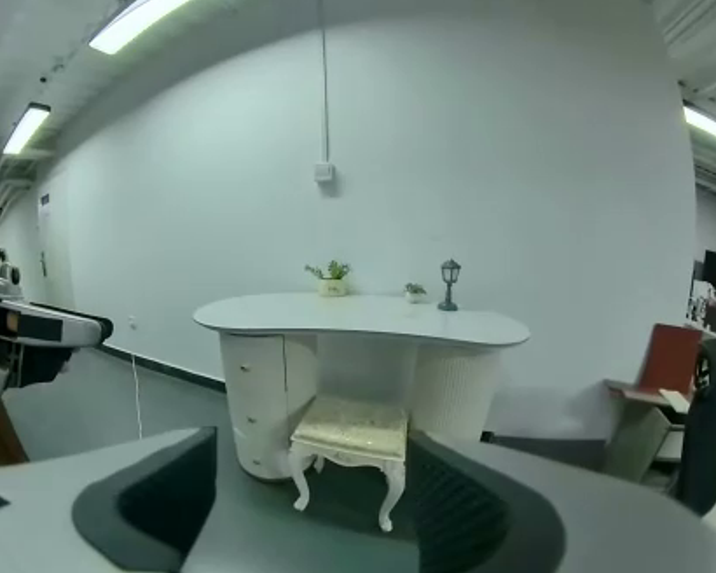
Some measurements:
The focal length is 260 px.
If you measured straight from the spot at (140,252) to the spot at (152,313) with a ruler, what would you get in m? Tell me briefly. Roughly 0.52 metres in a straight line.
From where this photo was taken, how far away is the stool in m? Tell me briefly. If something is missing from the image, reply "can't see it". Looks like 0.83 metres.
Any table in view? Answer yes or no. Yes.
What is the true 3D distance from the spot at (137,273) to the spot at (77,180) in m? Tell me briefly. I'd say 1.62 metres.
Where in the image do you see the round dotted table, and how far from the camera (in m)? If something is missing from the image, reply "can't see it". can't see it
